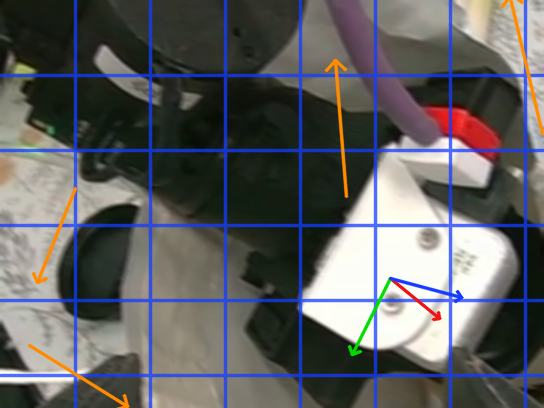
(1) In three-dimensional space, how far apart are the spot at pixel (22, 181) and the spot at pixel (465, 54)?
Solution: Around 472 mm
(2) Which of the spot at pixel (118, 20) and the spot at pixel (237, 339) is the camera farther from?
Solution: The spot at pixel (237, 339)
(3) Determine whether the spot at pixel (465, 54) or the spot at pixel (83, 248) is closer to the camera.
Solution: The spot at pixel (465, 54)
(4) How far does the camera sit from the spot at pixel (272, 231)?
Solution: Around 285 mm
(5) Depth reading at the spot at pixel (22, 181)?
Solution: Around 692 mm
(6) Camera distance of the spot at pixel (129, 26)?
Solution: Around 201 mm
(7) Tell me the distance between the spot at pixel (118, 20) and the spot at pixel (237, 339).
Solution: Around 157 mm
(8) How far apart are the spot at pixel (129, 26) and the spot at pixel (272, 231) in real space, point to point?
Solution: Around 104 mm
